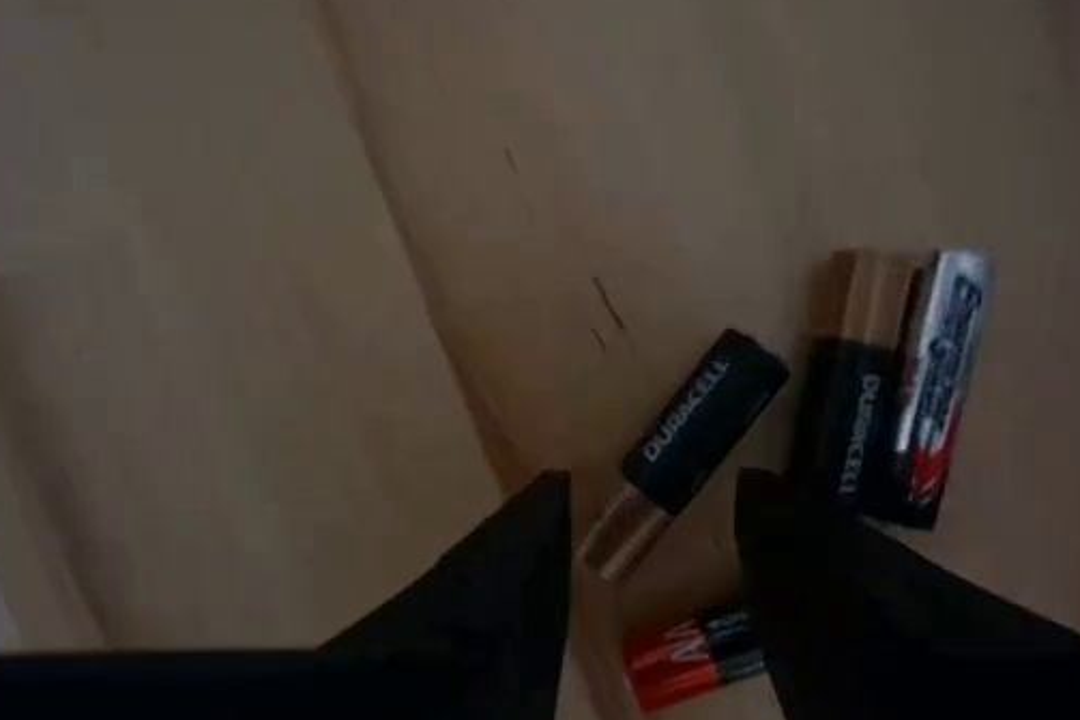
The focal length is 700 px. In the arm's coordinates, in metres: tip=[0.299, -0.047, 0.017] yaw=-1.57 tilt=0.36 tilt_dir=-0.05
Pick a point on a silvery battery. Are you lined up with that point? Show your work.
Silvery battery: pixel (943, 327)
Going straight down, the gripper lands at: (653, 493)
Gap right in the image ≈ 0.048 m
Gap up in the image ≈ 0.027 m
Image right, in the arm's axes = (cos(yaw), sin(yaw)) = (cos(-1.57), sin(-1.57)) = (0.001, -1.000)
Image up, in the arm's axes = (-sin(yaw), cos(yaw)) = (1.000, 0.001)
Move = gap right × image right + gap up × image up = 0.048 × (0.001, -1.000) + 0.027 × (1.000, 0.001) = (0.027, -0.048) m
Goal = tip + move = (0.299, -0.047) + (0.027, -0.048) = (0.326, -0.095) m
Length of the move = √(0.027² + (-0.048)²) = 0.055 m
Lined up (within 0.02 m)? 0.055 ≥ 0.02, so no
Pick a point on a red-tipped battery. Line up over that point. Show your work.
Red-tipped battery: pixel (696, 658)
Going straight down, the gripper lands at: (653, 493)
Gap right in the image ≈ 0.007 m
Gap up in the image ≈ -0.028 m
Image right, in the arm's axes = (cos(yaw), sin(yaw)) = (cos(-1.57), sin(-1.57)) = (0.001, -1.000)
Image up, in the arm's axes = (-sin(yaw), cos(yaw)) = (1.000, 0.001)
Move = gap right × image right + gap up × image up = 0.007 × (0.001, -1.000) + (-0.028) × (1.000, 0.001) = (-0.028, -0.007) m
Goal = tip + move = (0.299, -0.047) + (-0.028, -0.007) = (0.271, -0.054) m
Length of the move = √((-0.028)² + (-0.007)²) = 0.029 m
Lined up to begin with (within 0.02 m)? 0.029 ≥ 0.02, so no
